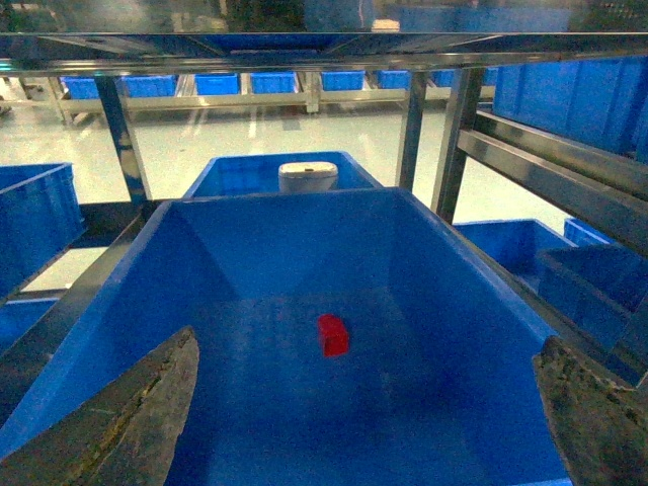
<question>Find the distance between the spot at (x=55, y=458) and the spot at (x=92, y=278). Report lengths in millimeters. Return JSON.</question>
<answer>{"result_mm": 734}</answer>
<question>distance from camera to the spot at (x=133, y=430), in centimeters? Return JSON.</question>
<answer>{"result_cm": 7.1}</answer>
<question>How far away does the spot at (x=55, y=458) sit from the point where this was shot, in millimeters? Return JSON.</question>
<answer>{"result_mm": 61}</answer>
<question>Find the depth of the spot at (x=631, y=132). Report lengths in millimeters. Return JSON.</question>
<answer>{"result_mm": 673}</answer>
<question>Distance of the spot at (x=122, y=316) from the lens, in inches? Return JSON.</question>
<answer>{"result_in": 14.1}</answer>
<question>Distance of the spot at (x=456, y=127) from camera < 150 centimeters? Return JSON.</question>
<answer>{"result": true}</answer>
